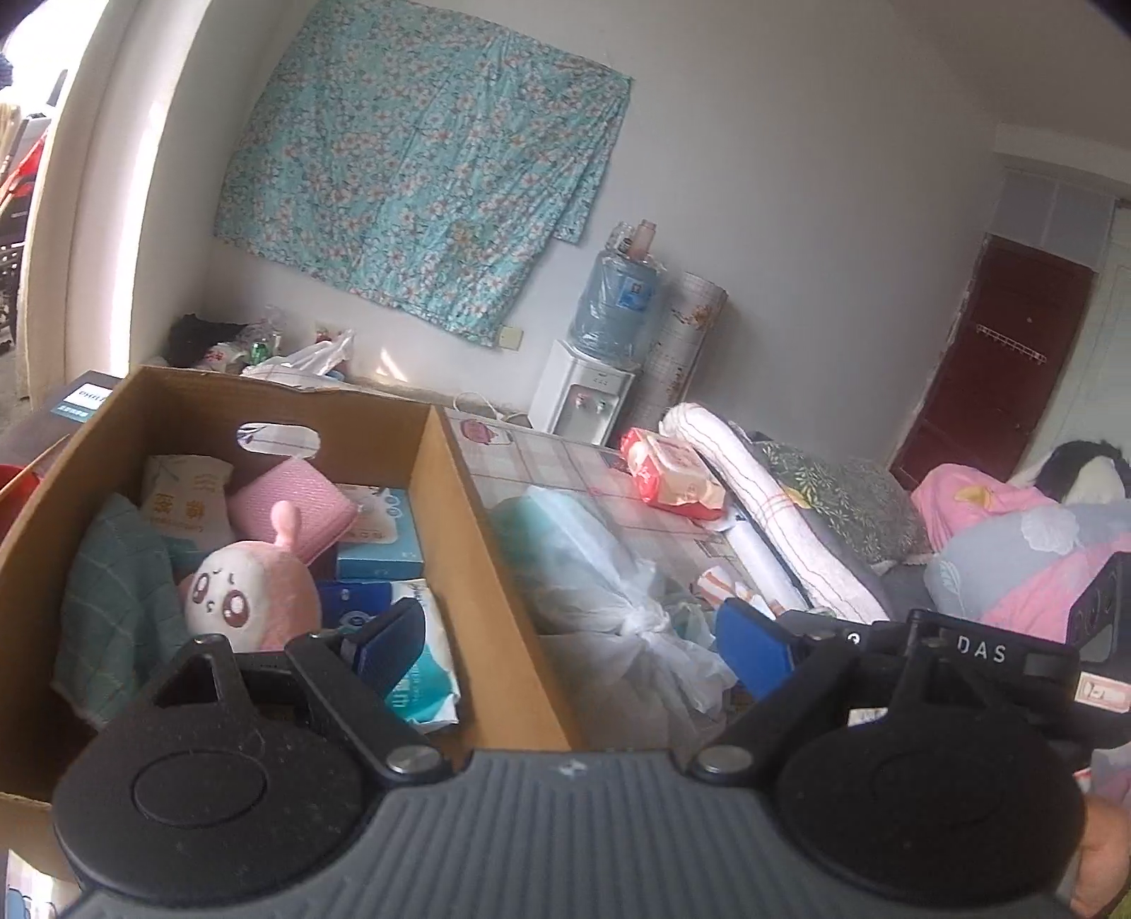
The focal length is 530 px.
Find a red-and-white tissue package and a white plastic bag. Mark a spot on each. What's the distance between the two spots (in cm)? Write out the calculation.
Red-and-white tissue package: pixel (673, 480), depth ≈ 70.1 cm
White plastic bag: pixel (645, 687), depth ≈ 32.3 cm
Gap in the image plane ≈ 16.2 cm
Depth gap = 70.1 - 32.3 = 37.8 cm
Distance = sqrt(gap in the image plane^2 + depth gap^2) = sqrt(16.2^2 + 37.8^2) = 41.1 cm
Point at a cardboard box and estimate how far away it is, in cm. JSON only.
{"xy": [374, 442], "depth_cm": 46.4}
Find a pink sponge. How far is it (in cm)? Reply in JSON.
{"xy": [327, 512], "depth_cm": 38.2}
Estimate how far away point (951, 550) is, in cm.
66.1
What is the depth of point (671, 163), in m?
1.774
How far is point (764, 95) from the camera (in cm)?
166.6
